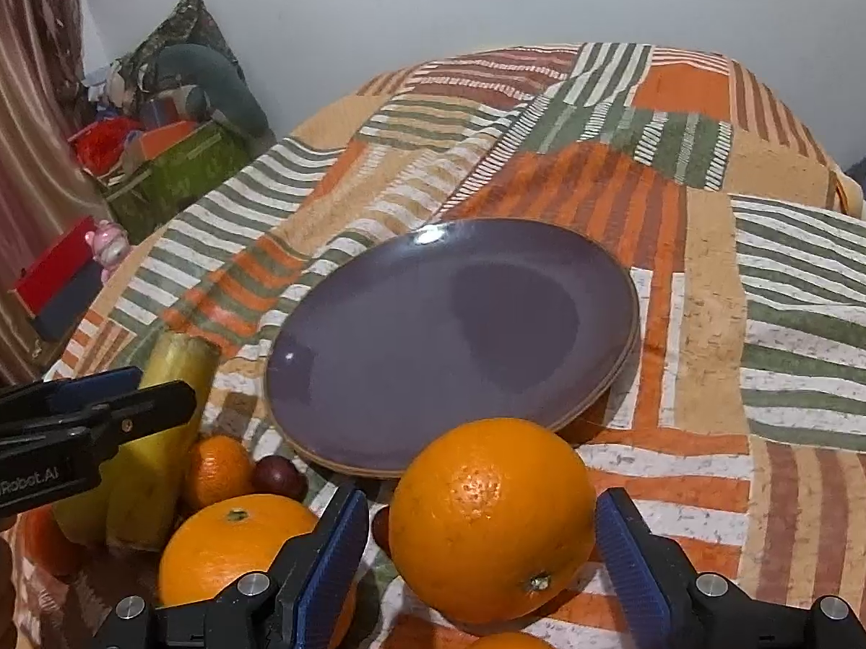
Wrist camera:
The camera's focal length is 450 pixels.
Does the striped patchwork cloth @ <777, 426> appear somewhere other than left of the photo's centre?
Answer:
yes
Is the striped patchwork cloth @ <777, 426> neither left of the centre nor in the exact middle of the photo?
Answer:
yes
